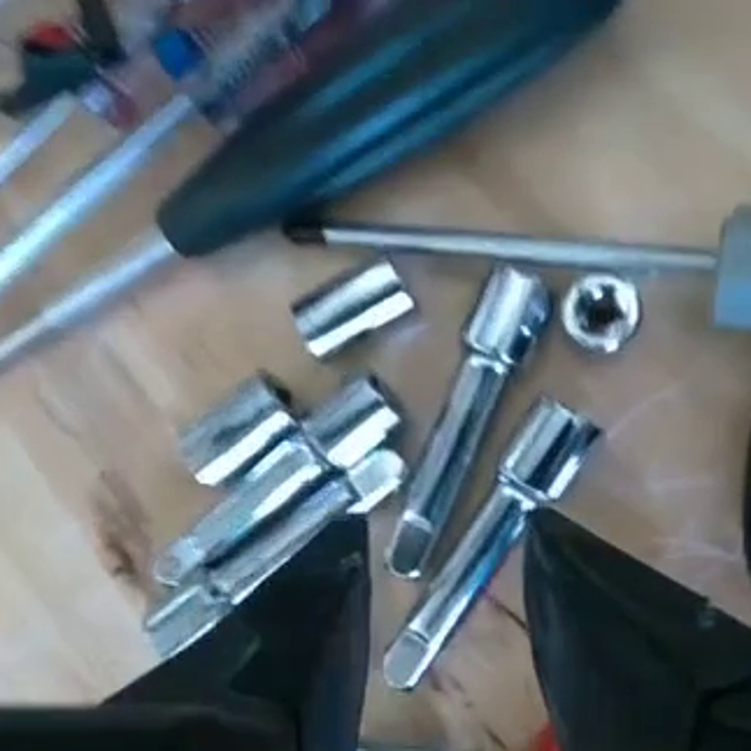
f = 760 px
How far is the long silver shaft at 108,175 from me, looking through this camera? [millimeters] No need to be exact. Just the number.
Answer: 202
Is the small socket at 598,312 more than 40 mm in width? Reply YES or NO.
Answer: NO.
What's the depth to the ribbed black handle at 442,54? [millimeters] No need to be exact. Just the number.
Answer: 159
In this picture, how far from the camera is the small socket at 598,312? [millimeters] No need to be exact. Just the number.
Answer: 164
